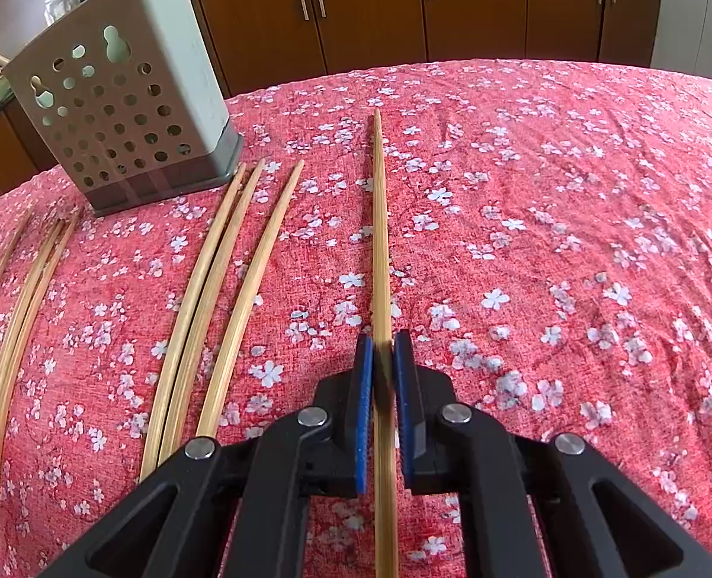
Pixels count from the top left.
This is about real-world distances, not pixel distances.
The point at (426, 25) and the point at (139, 64) are 127.2 cm apart.
The point at (139, 64) lies at roughly 14.1 cm from the camera.
The vector from the point at (688, 208) to the point at (193, 302) has a length of 27.4 cm.
The estimated depth of the point at (528, 100) from the camera is 22.5 cm.
The point at (325, 1) has a depth from the camera of 94.8 cm.
Taking depth into account, the point at (528, 100) and the point at (554, 51) are 139.2 cm apart.
Of the point at (193, 302) and the point at (426, 25), the shallower in depth is the point at (193, 302).
Between the point at (688, 208) and the point at (554, 51), the one that comes first in depth is the point at (688, 208).
